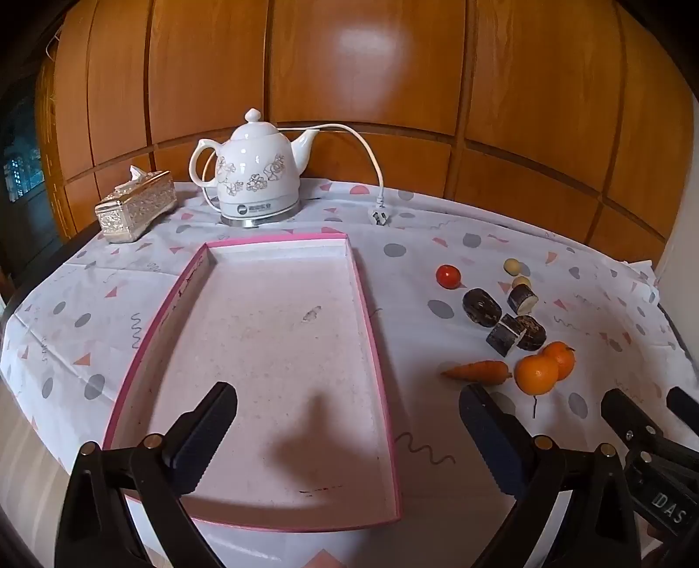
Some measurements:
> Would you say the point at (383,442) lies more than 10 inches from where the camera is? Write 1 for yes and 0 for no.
0
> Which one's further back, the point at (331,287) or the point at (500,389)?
point at (331,287)
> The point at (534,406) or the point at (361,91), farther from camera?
point at (361,91)
